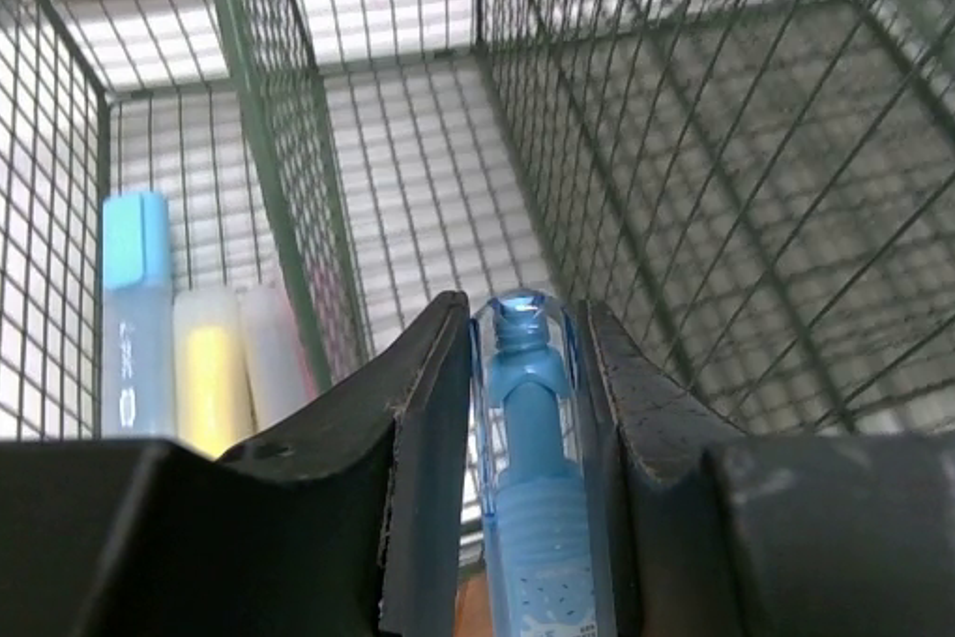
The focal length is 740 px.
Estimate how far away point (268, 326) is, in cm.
25.0
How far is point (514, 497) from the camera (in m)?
0.153
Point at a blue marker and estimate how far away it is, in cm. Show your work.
Position in the image: (137, 407)
Edges: (102, 313), (171, 313)
Apparent span = 171 - 102 = 69 px
Actual span ≈ 2.4 cm
Depth = focal length * actual span / apparent span = 740 * 2.4 / 69 = 25.7 cm
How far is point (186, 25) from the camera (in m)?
0.361
